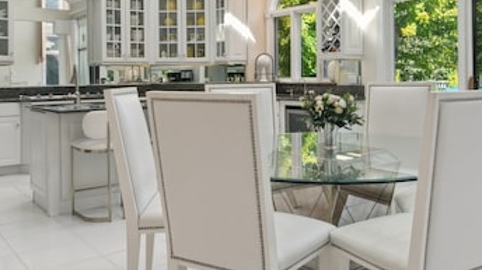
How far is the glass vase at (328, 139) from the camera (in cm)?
253.3
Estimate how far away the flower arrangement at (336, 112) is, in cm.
242.6
